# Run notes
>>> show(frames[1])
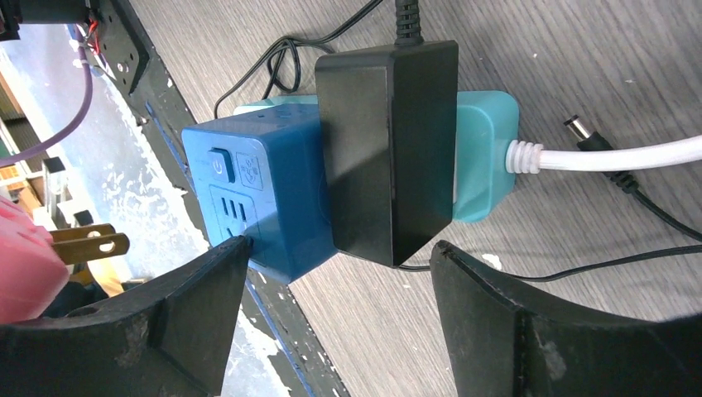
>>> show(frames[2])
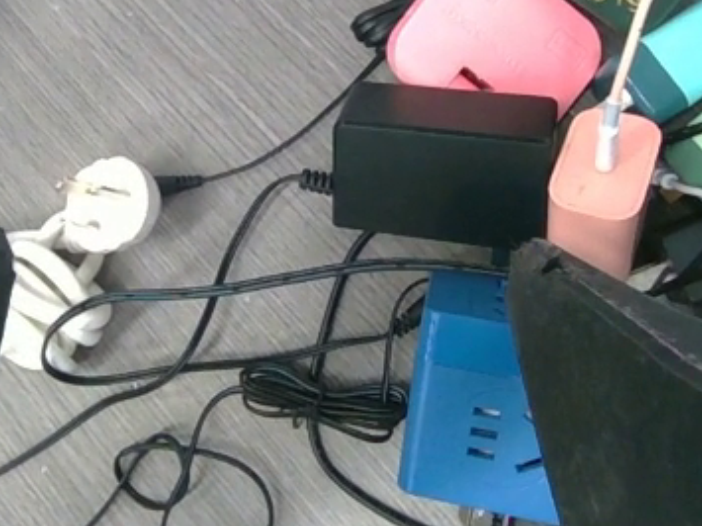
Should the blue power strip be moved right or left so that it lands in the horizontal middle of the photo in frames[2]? Left.
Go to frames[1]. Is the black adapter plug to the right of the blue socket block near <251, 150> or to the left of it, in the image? Right.
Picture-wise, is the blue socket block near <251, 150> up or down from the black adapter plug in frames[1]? Down.
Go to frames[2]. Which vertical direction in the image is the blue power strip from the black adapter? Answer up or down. Down.
